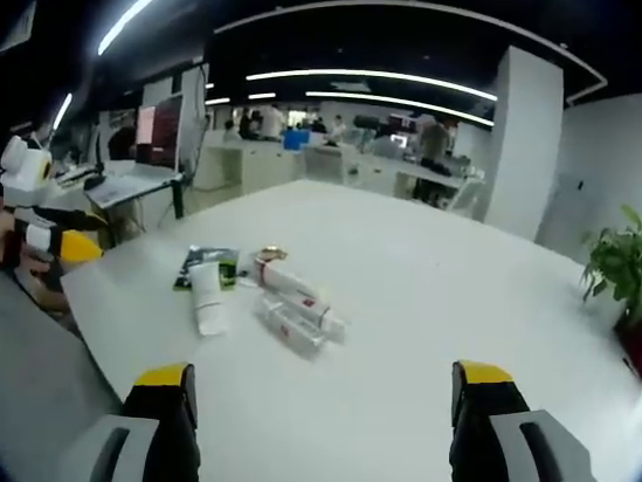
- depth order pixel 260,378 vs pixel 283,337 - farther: pixel 283,337
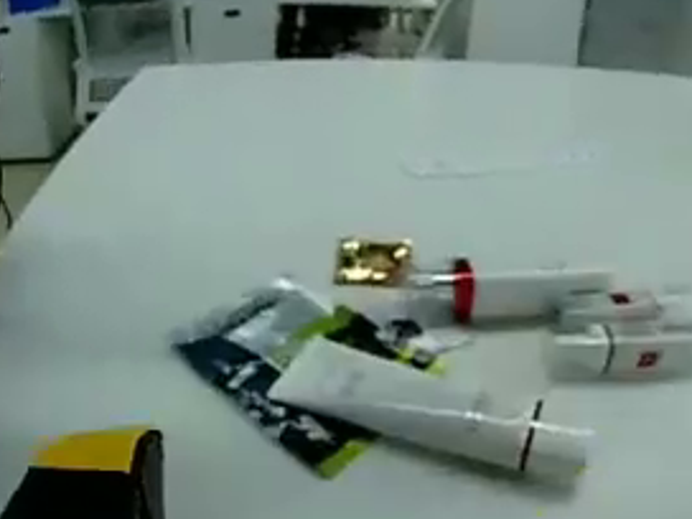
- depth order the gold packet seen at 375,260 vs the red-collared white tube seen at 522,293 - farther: gold packet
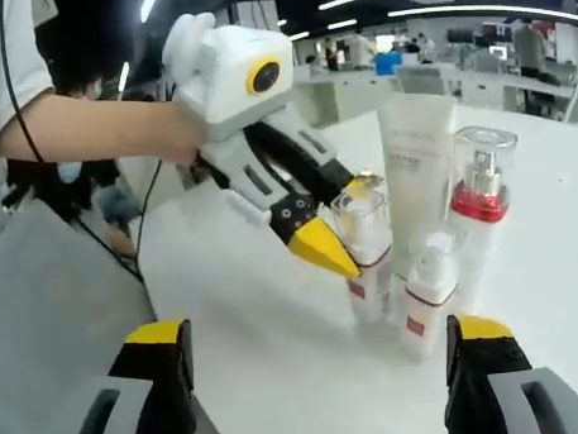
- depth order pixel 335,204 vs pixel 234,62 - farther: pixel 335,204
